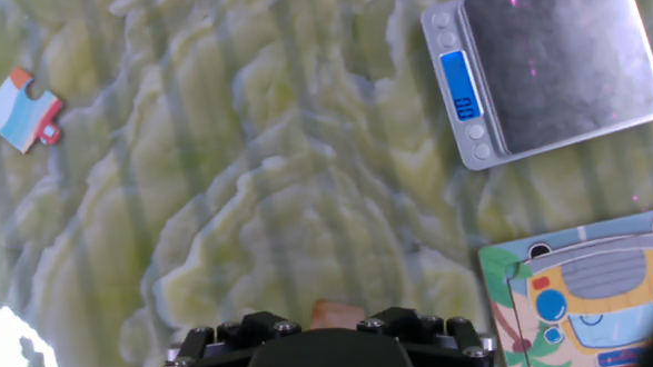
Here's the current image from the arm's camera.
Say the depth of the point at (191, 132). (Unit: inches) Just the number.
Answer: 12.7
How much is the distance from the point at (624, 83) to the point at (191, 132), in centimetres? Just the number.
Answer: 26.7
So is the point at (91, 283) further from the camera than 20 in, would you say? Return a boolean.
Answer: false
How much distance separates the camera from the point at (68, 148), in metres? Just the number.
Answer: 0.324
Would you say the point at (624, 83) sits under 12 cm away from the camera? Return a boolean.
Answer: false
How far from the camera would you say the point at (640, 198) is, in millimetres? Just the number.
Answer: 310
